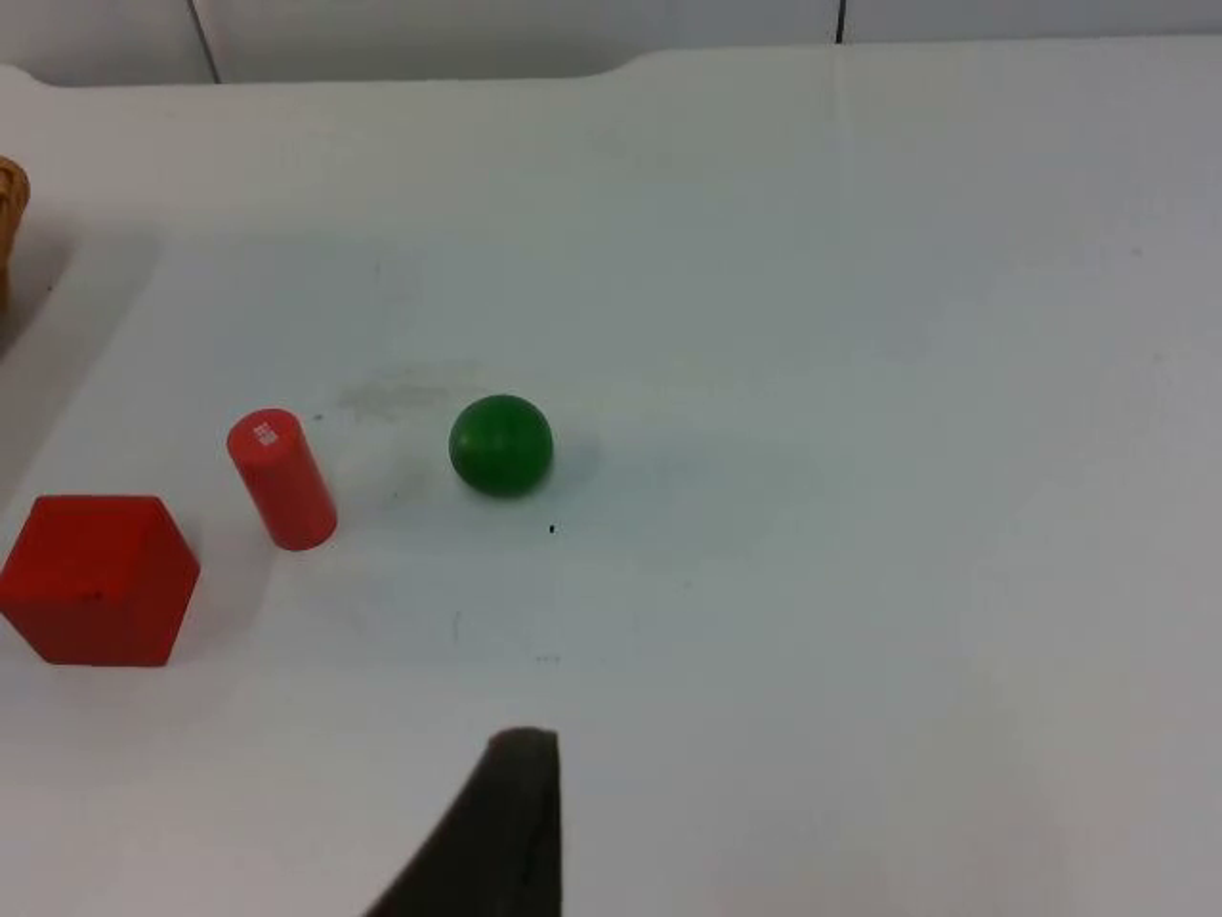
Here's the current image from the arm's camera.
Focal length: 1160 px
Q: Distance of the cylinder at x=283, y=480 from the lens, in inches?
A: Approximately 18 inches.
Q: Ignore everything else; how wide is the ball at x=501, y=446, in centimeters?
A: Approximately 4 centimeters.
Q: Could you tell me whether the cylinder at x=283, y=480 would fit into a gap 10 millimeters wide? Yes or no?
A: No.
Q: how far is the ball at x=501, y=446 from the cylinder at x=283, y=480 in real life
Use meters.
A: Approximately 0.09 meters.
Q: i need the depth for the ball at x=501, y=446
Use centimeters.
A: Approximately 48 centimeters.
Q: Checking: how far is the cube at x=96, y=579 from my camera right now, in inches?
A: Approximately 17 inches.
